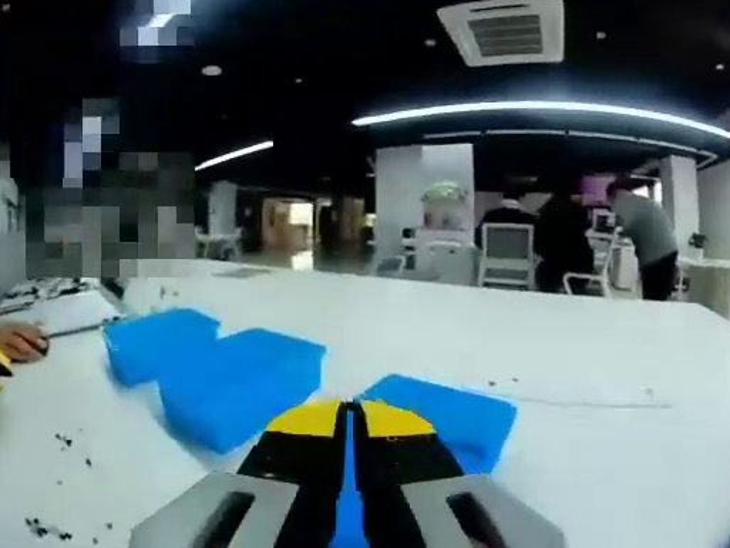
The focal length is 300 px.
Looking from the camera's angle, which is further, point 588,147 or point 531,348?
point 588,147

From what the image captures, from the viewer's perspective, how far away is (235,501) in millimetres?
49

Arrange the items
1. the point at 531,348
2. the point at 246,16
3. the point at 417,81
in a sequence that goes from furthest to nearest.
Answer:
the point at 417,81, the point at 246,16, the point at 531,348

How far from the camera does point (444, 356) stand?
0.42 m

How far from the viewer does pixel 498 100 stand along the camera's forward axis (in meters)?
2.88

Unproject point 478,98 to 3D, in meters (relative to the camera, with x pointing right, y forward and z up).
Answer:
(1.384, 2.943, 2.053)

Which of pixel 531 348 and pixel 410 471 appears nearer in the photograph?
pixel 410 471

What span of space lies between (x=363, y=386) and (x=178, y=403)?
20.8 cm

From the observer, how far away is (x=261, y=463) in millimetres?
65

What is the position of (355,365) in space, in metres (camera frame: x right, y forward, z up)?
(-0.013, 0.398, -0.125)

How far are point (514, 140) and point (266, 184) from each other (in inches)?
155.56

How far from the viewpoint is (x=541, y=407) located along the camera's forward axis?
0.26 m

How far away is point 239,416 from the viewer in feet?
0.71

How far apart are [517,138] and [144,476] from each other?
5.09 metres

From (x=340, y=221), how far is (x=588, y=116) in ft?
13.33

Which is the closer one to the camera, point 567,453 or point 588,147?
point 567,453

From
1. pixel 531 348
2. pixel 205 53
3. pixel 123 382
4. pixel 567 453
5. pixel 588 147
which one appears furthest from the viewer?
pixel 588 147

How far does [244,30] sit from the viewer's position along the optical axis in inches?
69.06

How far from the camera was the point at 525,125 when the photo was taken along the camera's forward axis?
369.1 centimetres

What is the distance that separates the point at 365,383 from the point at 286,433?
11.02 inches

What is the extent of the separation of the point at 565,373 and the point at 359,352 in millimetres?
304

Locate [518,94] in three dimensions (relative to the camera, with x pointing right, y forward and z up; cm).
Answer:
(179.6, 265.6, 201.5)

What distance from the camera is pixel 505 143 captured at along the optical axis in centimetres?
400.9
